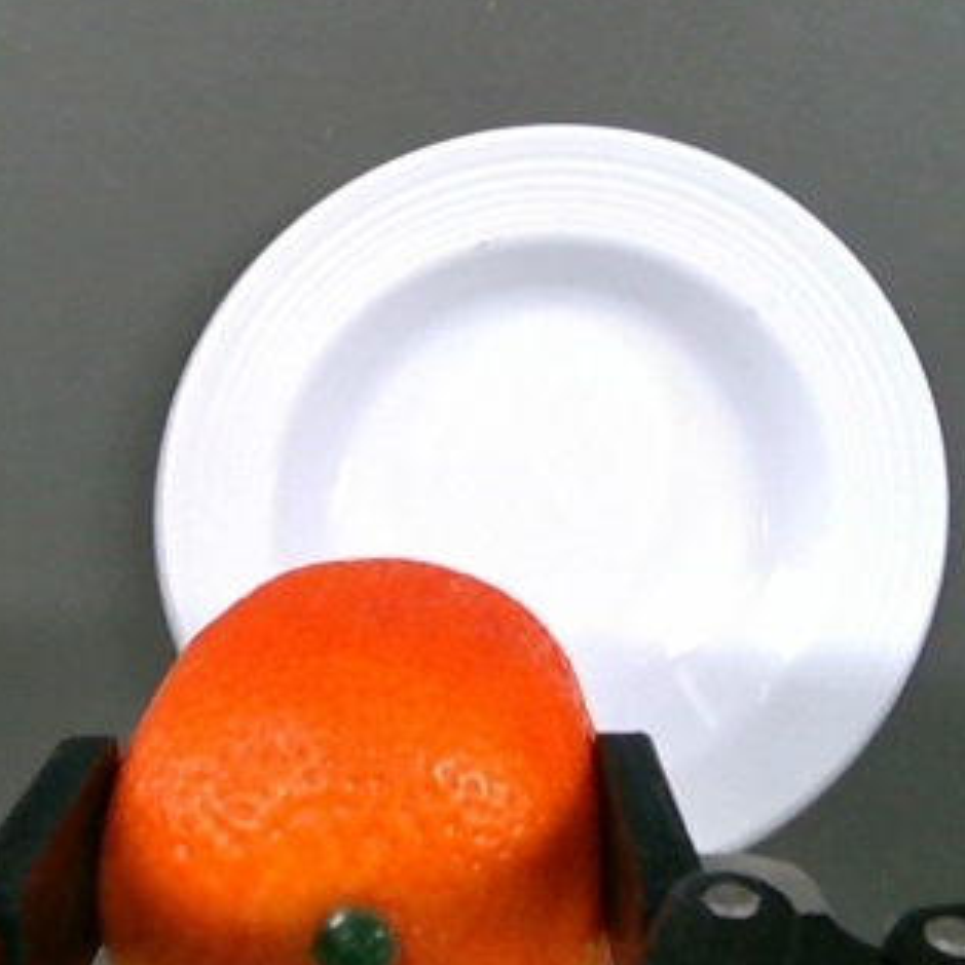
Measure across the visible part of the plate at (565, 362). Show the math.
Physical size ≈ 20.8 cm
Edges: (218, 308), (935, 591)
Apparent size = √((935 - 218)² + (591 - 308)²) = 771 px
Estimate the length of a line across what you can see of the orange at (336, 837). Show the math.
Physical size ≈ 5.7 cm
Edges: (106, 837), (596, 837)
Apparent size = 596 - 106 = 490 px
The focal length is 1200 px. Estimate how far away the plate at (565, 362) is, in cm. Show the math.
Depth = focal length · physical size / apparent size = 1200 · 20.8 / 771 = 32.4 cm
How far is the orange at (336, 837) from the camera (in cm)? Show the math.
Depth = focal length · physical size / apparent size = 1200 · 5.7 / 490 = 14.0 cm
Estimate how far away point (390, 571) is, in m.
0.16
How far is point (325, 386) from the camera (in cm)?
33.2
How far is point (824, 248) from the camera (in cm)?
31.6
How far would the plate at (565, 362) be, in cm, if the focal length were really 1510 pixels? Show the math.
Depth = focal length · physical size / apparent size = 1510 · 20.8 / 771 = 40.7 cm
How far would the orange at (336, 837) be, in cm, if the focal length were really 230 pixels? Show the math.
Depth = focal length · physical size / apparent size = 230 · 5.7 / 490 = 2.7 cm
